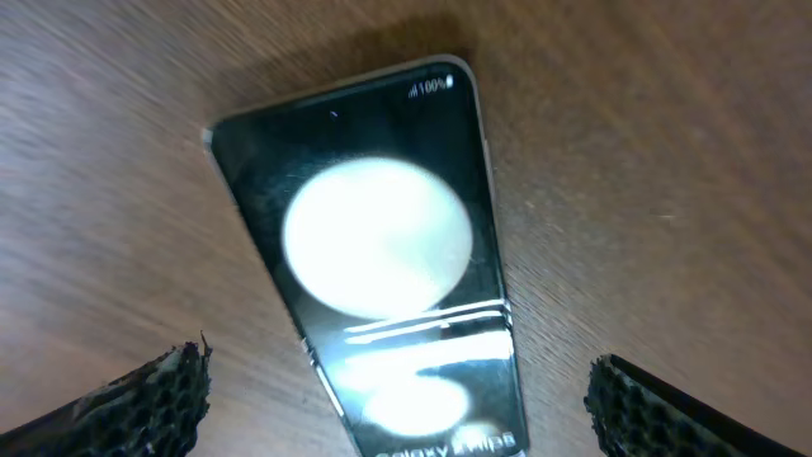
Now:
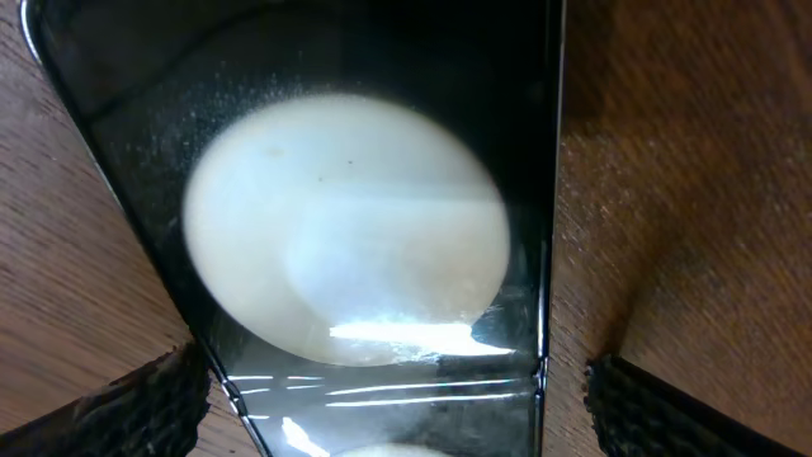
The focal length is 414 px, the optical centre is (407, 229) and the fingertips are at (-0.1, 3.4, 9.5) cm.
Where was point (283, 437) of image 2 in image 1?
[344, 380]
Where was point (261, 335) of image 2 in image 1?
[326, 302]
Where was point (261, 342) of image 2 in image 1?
[326, 307]
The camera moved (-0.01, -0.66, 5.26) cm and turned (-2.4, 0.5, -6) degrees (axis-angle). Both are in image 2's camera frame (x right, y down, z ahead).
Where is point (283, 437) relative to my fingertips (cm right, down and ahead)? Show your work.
Match in image 1: (344, 380)
Lens distortion: small
With the camera's turn undone = (344, 380) rotated by (2.4, -0.5, 6) degrees = (327, 353)
Shift in y = 353 − 437 = -84 px
Pixels from centre = 353 − 229 = 124 px
Depth = (focal length × move down − pixels from centre × move ahead) / shift = (414 × (-0.66) − 124 × 5.26) / (-84) = (-273.24 − 652.24) / (-84) = -925.48 / (-84) = 11.0 cm
Right of the camera = (x − centre x) × depth / focal length = (283 − 407) × 11.0 / 414 = -3.3 cm
Down from the camera = (y − centre y) × depth / focal length = (437 − 229) × 11.0 / 414 = 5.5 cm
From the fingertips = (right, down, depth) − fingertips = (-3.3, 5.5, 11.0) − (-0.1, 3.4, 9.5) = (-3.2, 2.1, 1.5) cm
Would the fingertips close on that exact spot? no
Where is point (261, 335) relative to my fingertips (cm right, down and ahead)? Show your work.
Match in image 1: (326, 302)
Lens distortion: small
With the camera's turn undone = (326, 302) rotated by (2.4, -0.5, 6) degrees = (316, 275)
Shift in y = 275 − 335 = -60 px
Pixels from centre = 275 − 229 = 46 px
Depth = (focal length × move down − pixels from centre × move ahead) / shift = (414 × (-0.66) − 46 × 5.26) / (-60) = (-273.24 − 241.96) / (-60) = -515.2 / (-60) = 8.6 cm
Right of the camera = (x − centre x) × depth / focal length = (261 − 407) × 8.6 / 414 = -3.0 cm
Down from the camera = (y − centre y) × depth / focal length = (335 − 229) × 8.6 / 414 = 2.2 cm
From the fingertips = (right, down, depth) − fingertips = (-3.0, 2.2, 8.6) − (-0.1, 3.4, 9.5) = (-2.9, -1.2, -0.9) cm
Would the fingertips close on that exact spot? maybe
